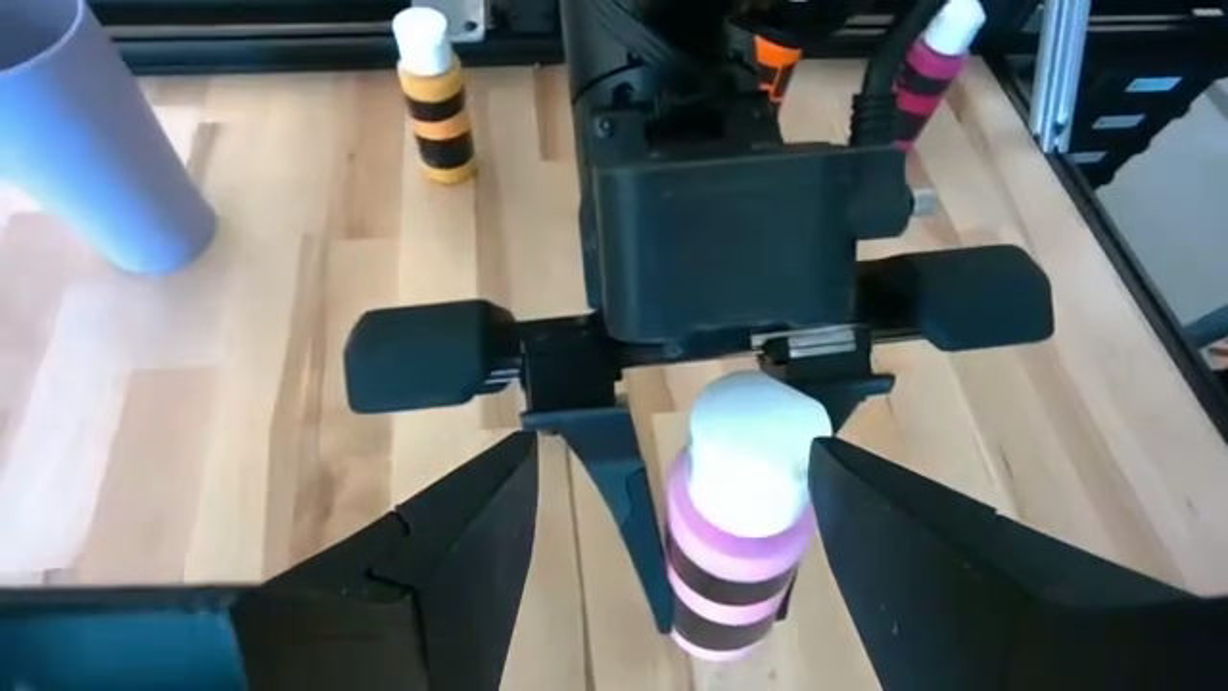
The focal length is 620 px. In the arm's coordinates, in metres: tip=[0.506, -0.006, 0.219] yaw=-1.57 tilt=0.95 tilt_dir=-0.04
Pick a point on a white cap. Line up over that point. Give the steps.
White cap: at (739, 528)
Spot straight below the gripper: (661, 513)
Error right in the picture ~ 0.015 m
Error up in the picture ~ -0.006 m
Picture right, in the arm's axes = (cos(yaw), sin(yaw)) = (cos(-1.57), sin(-1.57)) = (0.001, -1.000)
Picture up, in the arm's axes = (-sin(yaw), cos(yaw)) = (1.000, 0.001)
Move = error right * picture right + error up * picture up = 0.015 * (0.001, -1.000) + (-0.006) * (1.000, 0.001) = (-0.006, -0.015) m
Goal = tip + move = (0.506, -0.006) + (-0.006, -0.015) = (0.500, -0.021) m
Distance to move = sqrt((-0.006)**2 + (-0.015)**2) = 0.016 m
Lined up before the move (within 0.02 m)? 0.016 < 0.02, so yes
